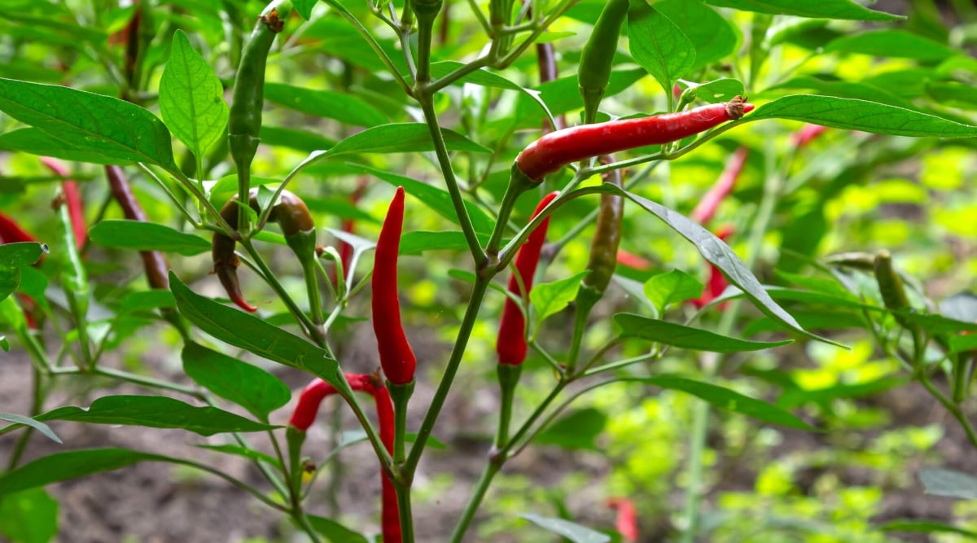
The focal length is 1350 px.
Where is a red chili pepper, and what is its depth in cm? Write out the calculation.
Location: (619, 136)
Edges: (516, 161), (752, 107)
Apparent size = √((752 − 516)² + (161 − 107)²) = 242 px
Actual size ≈ 5.6 cm
Distance = focal length × actual size / apparent size = 1350 × 5.6 / 242 = 31.2 cm
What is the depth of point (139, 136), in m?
0.327
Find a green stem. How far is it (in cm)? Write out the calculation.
Location: (446, 377)
Edges: (407, 479), (485, 279)
Apparent size = √((485 − 407)² + (479 − 279)²) = 215 px
Actual size ≈ 5.5 cm
Distance = focal length × actual size / apparent size = 1350 × 5.5 / 215 = 34.5 cm
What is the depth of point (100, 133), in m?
0.324
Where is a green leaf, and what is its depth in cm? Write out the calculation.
Location: (155, 415)
Edges: (34, 417), (273, 426)
Apparent size = √((273 − 34)² + (426 − 417)²) = 239 px
Actual size ≈ 6.1 cm
Distance = focal length × actual size / apparent size = 1350 × 6.1 / 239 = 34.5 cm
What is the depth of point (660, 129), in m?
0.310
